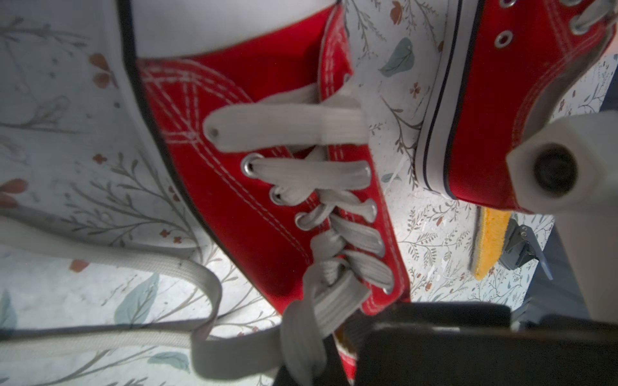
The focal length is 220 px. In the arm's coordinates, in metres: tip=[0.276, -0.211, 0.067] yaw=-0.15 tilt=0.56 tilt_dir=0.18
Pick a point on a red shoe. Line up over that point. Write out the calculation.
Red shoe: at (520, 49)
Going straight down, the gripper lands at: (268, 257)
Offset right in the picture ≈ 0.139 m
Offset up in the picture ≈ 0.113 m
Picture right, in the arm's axes = (cos(yaw), sin(yaw)) = (cos(-0.15), sin(-0.15)) = (0.989, -0.149)
Picture up, in the arm's axes = (-sin(yaw), cos(yaw)) = (0.149, 0.989)
Move = offset right × picture right + offset up × picture up = 0.139 × (0.989, -0.149) + 0.113 × (0.149, 0.989) = (0.154, 0.091) m
Goal = tip + move = (0.276, -0.211) + (0.154, 0.091) = (0.430, -0.120) m
Distance to move = √(0.154² + 0.091²) = 0.179 m
Already lined up (within 0.02 m)? 0.179 ≥ 0.02, so no
